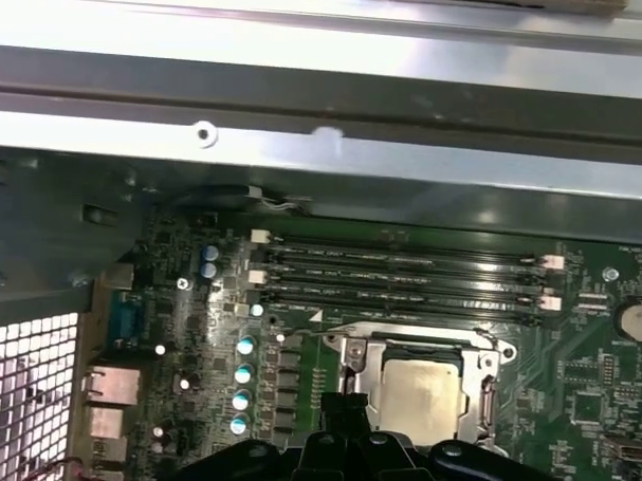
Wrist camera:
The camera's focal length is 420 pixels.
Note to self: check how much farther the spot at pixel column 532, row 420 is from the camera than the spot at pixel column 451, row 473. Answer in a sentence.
From the viewpoint, the spot at pixel column 532, row 420 is farther than the spot at pixel column 451, row 473 by approximately 12.0cm.

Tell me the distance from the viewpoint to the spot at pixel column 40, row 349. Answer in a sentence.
Measured from the camera, the spot at pixel column 40, row 349 is 16.2cm away.

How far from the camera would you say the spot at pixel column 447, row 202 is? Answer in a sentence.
By my estimate, the spot at pixel column 447, row 202 is 16.6cm from the camera.

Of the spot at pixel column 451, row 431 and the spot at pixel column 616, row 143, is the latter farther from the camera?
No

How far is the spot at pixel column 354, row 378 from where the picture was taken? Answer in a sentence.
The camera sees the spot at pixel column 354, row 378 at a depth of 21.6cm.

